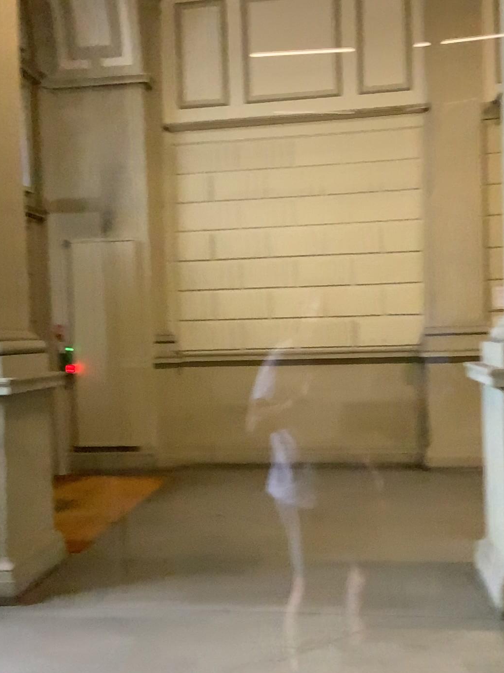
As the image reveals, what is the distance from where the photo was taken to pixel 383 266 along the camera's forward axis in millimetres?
1423

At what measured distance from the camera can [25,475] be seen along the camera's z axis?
467cm

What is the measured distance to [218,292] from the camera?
1443 mm

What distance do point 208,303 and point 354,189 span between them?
0.34m

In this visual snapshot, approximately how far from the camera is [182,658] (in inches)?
145

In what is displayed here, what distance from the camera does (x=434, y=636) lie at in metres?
3.76

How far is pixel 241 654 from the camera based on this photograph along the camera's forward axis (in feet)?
12.1

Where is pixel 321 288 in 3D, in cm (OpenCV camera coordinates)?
(13, -9, 143)

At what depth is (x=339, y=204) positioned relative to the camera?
1.44m

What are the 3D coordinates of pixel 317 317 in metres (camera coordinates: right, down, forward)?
(0.12, -0.03, 1.43)

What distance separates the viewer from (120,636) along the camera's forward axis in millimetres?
3963

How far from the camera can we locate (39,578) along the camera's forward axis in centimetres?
477

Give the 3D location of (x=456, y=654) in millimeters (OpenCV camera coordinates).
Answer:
(945, 1467, 3591)
